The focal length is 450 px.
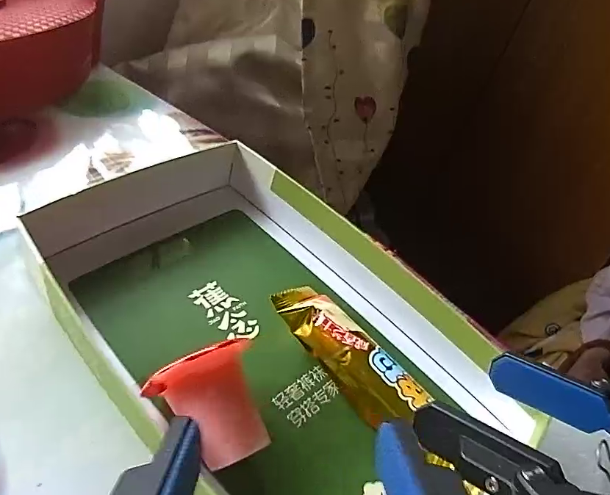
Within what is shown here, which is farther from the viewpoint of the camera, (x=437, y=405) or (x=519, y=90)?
(x=519, y=90)

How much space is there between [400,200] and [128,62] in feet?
2.05

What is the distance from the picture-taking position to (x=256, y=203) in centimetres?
29.2

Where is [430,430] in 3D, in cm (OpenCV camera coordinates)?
(4.3, 6.0, 13.8)

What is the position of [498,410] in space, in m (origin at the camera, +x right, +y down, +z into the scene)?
(0.106, 0.084, 0.216)

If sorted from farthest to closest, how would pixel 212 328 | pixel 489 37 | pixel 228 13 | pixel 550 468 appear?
1. pixel 489 37
2. pixel 228 13
3. pixel 212 328
4. pixel 550 468

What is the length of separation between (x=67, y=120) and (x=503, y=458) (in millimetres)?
374

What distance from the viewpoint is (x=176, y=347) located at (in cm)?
20.3

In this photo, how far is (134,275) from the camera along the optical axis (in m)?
0.23

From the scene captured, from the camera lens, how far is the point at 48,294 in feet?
0.61

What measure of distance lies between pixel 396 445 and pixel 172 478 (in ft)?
0.18

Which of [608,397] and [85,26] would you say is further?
[85,26]

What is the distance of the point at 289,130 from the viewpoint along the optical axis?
2.029ft

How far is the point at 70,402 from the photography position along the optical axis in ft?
0.55

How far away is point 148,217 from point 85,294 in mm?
68

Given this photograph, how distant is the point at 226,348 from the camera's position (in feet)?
0.54

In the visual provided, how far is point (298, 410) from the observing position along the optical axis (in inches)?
7.69

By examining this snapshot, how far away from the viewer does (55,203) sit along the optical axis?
204mm

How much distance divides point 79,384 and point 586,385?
0.21 m

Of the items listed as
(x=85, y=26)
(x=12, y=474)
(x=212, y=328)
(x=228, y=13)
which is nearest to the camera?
(x=12, y=474)

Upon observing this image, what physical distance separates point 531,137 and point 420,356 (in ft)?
2.44

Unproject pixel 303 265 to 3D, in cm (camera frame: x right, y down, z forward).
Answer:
(-0.1, 1.1, 26.7)

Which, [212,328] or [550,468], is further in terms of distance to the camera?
[212,328]
